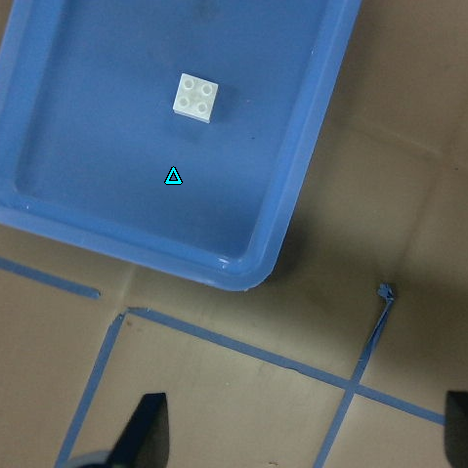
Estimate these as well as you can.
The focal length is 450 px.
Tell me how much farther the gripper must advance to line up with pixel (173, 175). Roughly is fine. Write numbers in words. Twenty-seven centimetres
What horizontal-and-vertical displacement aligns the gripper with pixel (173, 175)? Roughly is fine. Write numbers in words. Left by eleven centimetres, then up by nine centimetres
